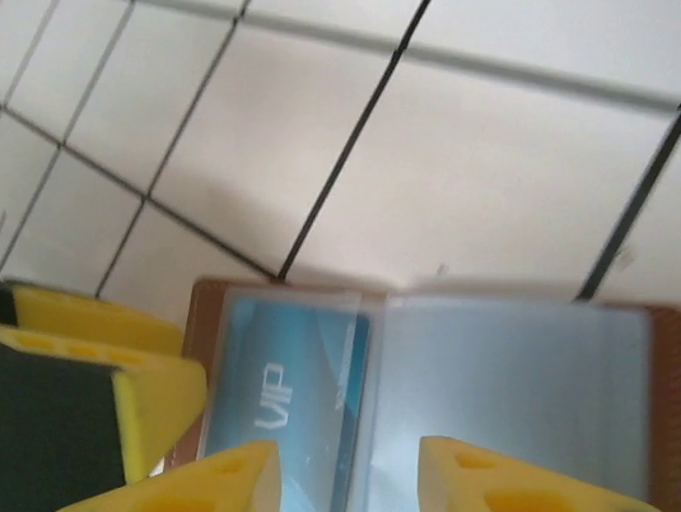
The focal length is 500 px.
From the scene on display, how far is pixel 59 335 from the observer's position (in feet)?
0.594

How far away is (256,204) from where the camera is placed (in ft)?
0.695

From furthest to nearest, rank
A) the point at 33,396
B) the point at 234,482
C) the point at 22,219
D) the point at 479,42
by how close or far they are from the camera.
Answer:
1. the point at 22,219
2. the point at 479,42
3. the point at 33,396
4. the point at 234,482

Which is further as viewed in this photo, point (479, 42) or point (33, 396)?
point (479, 42)

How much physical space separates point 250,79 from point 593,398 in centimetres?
19.2

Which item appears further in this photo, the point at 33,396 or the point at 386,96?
the point at 386,96

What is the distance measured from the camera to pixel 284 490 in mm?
156

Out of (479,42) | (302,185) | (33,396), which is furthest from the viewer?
(302,185)

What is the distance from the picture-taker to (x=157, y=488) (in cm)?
7.0

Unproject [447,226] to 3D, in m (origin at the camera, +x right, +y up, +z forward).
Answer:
(0.035, 0.010, 0.166)

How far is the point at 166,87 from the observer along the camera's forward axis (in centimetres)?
26.7

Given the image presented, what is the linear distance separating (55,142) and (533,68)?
0.923ft

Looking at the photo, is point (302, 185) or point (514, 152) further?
point (302, 185)

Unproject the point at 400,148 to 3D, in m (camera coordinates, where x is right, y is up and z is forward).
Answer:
(0.022, 0.039, 0.183)

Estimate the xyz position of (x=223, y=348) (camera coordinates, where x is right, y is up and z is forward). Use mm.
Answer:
(-42, -33, 180)

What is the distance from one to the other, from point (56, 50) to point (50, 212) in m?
0.125

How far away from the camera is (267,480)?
81mm

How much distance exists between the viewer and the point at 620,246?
139 millimetres

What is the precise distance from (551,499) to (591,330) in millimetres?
76

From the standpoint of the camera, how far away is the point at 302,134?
209 millimetres

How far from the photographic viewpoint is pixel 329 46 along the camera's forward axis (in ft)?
0.705

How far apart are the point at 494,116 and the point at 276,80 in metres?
0.102

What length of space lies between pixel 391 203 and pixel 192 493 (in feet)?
0.420
